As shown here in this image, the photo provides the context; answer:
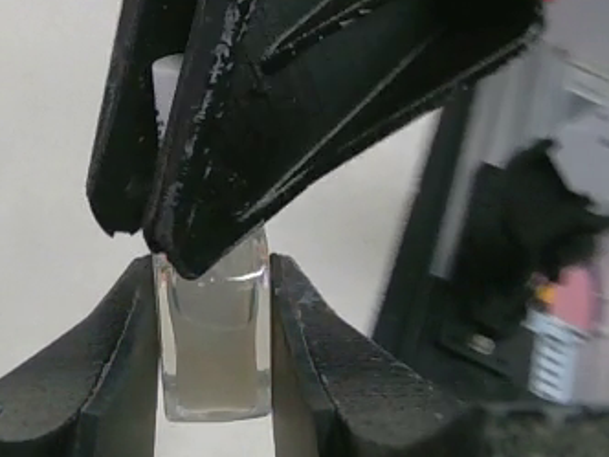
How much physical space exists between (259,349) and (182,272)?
2.1cm

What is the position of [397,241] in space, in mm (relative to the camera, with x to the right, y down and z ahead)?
(77, 10, 627)

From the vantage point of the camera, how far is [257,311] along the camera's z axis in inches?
4.92

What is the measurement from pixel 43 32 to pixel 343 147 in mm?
571

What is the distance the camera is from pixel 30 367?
0.287 feet

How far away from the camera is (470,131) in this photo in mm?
714

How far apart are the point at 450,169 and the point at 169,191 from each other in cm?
59.8

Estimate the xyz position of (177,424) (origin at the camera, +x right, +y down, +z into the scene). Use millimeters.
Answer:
(-88, 135, 497)

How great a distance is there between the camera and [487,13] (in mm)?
130

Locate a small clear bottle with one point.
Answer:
(215, 340)

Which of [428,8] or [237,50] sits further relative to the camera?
[428,8]

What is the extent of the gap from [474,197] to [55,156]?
0.370 metres

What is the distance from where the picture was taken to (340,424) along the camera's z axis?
0.231 feet

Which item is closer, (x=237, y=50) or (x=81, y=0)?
(x=237, y=50)

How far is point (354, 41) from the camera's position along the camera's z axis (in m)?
0.122

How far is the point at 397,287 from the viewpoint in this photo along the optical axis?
1.988 ft

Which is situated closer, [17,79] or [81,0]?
[17,79]

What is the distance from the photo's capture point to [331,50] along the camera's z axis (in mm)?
119
